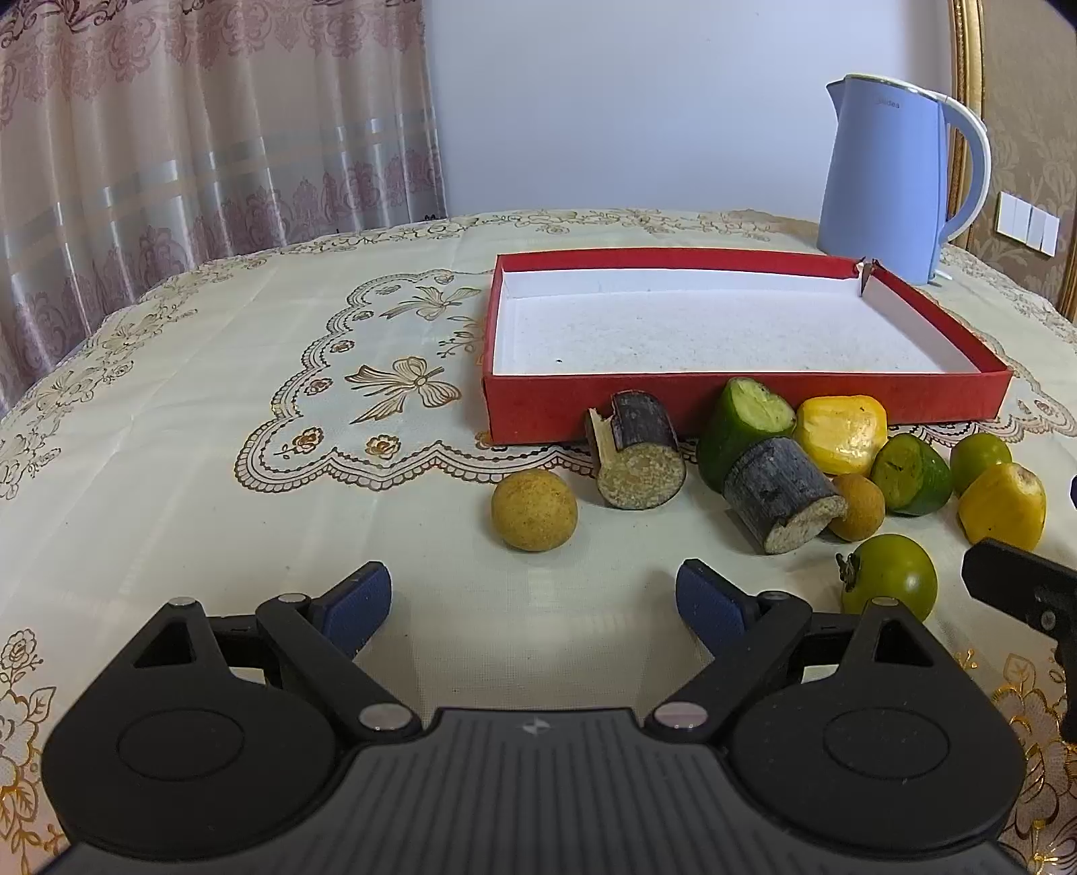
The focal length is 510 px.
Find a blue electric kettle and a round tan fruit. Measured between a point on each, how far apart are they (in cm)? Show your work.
Blue electric kettle: at (889, 176), depth ≈ 37.4 cm
Round tan fruit: at (534, 510), depth ≈ 16.3 cm
Offset across the image ≈ 48.3 cm
Depth offset = 37.4 − 16.3 = 21.1 cm
Distance = √(offset across the image² + depth offset²) = √(48.3² + 21.1²) = 52.7 cm
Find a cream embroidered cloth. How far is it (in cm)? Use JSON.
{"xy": [236, 404], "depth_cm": 26.8}
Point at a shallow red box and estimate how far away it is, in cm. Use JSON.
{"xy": [718, 326], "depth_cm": 30.9}
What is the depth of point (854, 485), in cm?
16.1
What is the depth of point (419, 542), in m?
0.182
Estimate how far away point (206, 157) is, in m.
0.666
